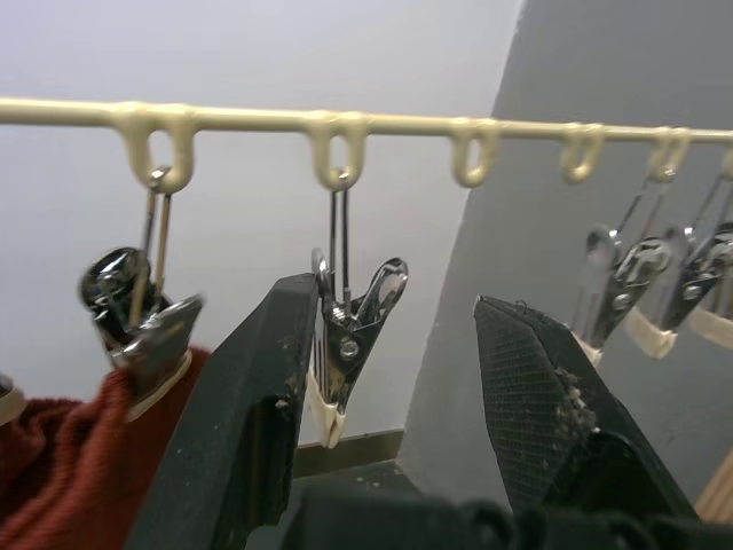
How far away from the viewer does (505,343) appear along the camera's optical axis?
0.091 meters

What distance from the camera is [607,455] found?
0.063 meters

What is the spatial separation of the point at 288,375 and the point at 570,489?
4.4 cm

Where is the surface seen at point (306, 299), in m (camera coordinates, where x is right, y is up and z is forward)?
(-0.011, -0.005, 0.084)

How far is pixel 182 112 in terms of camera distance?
0.115 m

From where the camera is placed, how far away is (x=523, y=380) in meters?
0.080

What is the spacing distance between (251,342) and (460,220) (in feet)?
2.667

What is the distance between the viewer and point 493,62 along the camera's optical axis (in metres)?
0.748

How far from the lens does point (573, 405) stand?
0.066 metres

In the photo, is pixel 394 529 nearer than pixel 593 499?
Yes

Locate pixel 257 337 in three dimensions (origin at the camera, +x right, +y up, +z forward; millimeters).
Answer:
(-18, -10, 74)

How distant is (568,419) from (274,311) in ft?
0.165

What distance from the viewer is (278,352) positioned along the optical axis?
2.76 inches

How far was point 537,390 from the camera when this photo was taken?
0.074 metres

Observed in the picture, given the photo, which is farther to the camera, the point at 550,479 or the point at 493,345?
the point at 493,345

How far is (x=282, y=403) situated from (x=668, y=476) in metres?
0.055

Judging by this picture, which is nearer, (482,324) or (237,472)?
(237,472)

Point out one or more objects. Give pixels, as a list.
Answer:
- empty clip [346, 344]
